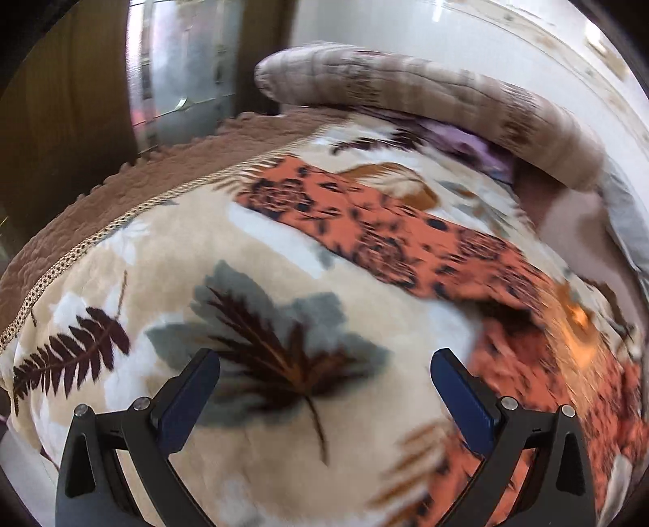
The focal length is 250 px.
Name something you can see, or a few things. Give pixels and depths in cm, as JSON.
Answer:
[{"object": "striped bolster", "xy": [426, 101], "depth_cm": 31.7}]

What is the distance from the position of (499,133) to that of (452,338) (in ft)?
1.220

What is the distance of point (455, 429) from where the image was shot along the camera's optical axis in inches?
5.69

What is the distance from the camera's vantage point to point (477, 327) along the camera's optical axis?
20.8 centimetres

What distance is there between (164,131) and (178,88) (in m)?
0.138

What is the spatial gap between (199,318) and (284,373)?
0.070 m

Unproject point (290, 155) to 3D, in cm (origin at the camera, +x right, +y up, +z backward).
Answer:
(-4.8, 17.9, -32.8)

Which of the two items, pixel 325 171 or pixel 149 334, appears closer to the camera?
pixel 149 334

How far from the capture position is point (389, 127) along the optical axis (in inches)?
16.42

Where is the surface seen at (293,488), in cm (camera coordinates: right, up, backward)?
(-1.7, -12.2, -10.6)

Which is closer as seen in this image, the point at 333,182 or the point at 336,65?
the point at 333,182

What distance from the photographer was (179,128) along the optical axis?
21.78 inches

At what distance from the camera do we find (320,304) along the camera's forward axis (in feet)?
0.617

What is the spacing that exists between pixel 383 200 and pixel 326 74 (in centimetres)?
30.3

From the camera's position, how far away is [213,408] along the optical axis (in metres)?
0.124

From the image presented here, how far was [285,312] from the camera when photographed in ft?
0.580

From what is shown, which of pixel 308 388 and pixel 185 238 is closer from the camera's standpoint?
pixel 308 388

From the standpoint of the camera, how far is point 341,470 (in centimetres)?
11.8
